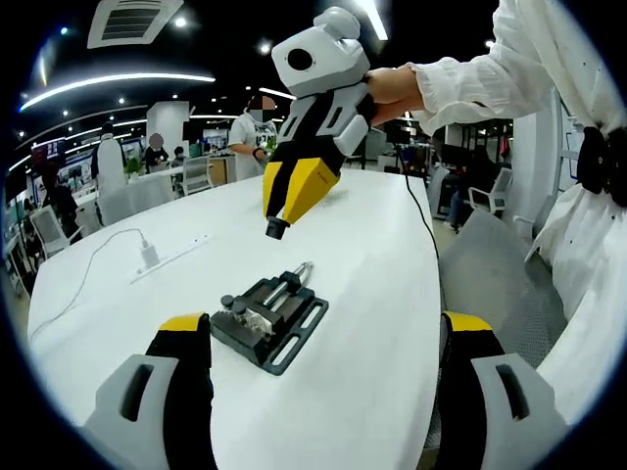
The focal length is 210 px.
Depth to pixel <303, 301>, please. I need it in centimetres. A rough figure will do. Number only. 30
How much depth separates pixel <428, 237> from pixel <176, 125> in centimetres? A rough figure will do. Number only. 382
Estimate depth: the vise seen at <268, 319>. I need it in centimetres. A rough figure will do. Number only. 23
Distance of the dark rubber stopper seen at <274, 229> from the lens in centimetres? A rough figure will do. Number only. 15
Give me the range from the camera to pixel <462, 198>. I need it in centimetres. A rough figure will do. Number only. 227
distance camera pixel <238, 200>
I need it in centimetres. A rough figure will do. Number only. 89
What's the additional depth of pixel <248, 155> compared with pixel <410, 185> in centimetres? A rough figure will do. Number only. 26
